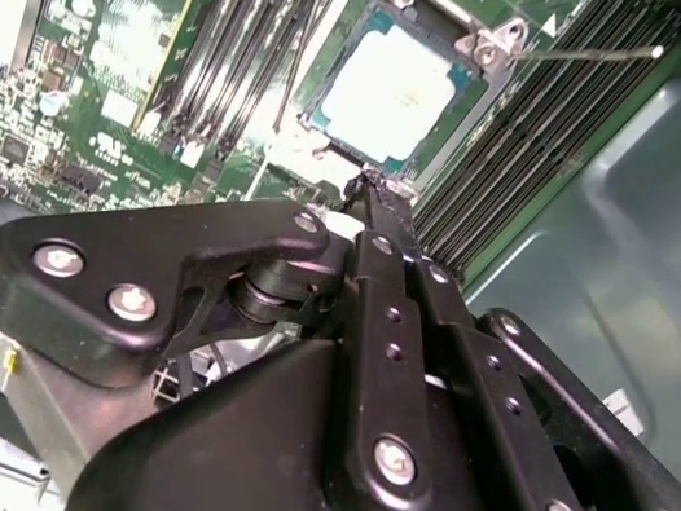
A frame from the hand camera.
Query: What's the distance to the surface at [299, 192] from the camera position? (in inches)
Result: 9.5
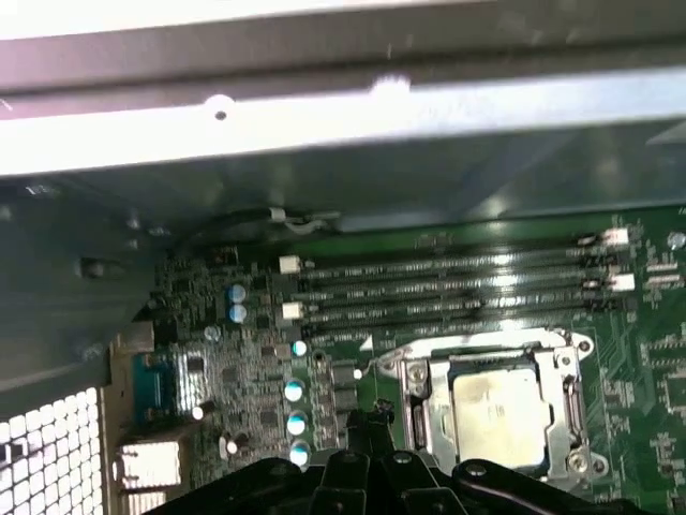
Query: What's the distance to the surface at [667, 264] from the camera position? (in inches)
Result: 8.1
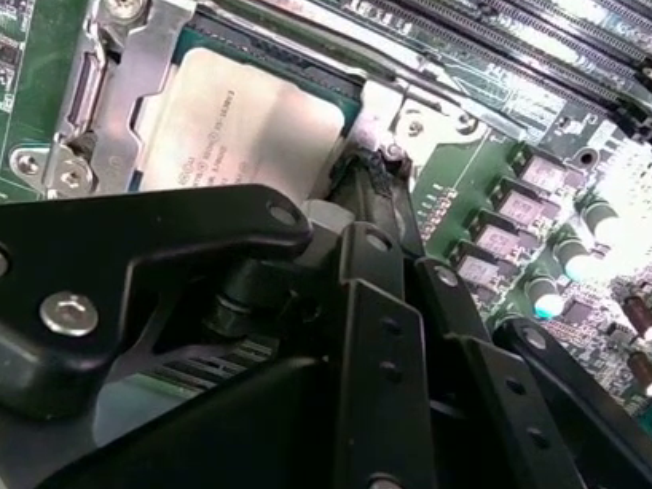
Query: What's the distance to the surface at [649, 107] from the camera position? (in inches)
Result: 5.6
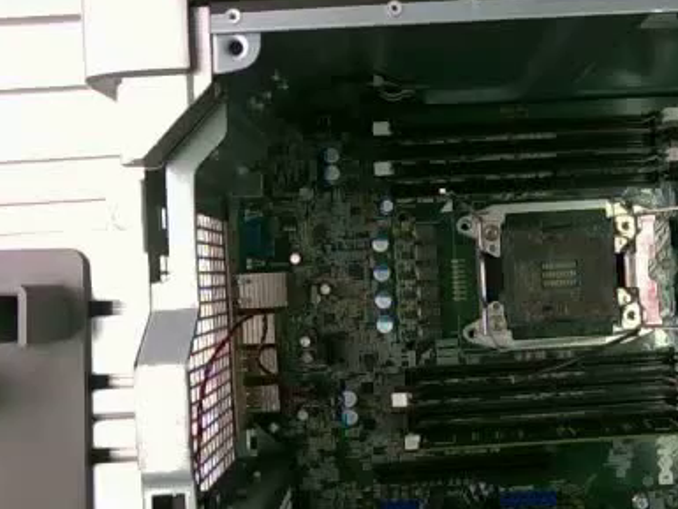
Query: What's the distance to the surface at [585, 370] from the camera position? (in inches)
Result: 13.7
